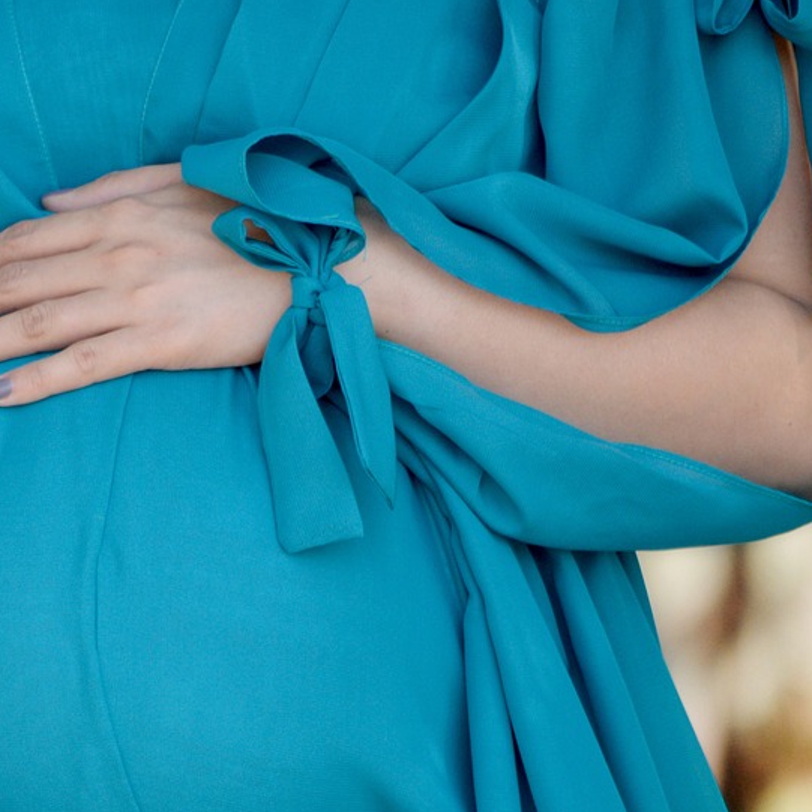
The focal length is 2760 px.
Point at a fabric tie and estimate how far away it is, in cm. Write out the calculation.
Pixel: (312, 372)
Opposite edges: (297, 222), (332, 541)
Span in the image = sqrt((332 - 297)**2 + (541 - 222)**2) = 321 px
Physical span ~ 13.0 cm
Depth = focal length * physical span / span in the image = 2760 * 13.0 / 321 = 111.8 cm
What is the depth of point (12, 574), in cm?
112.5
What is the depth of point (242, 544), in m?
1.11
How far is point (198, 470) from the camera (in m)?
1.13
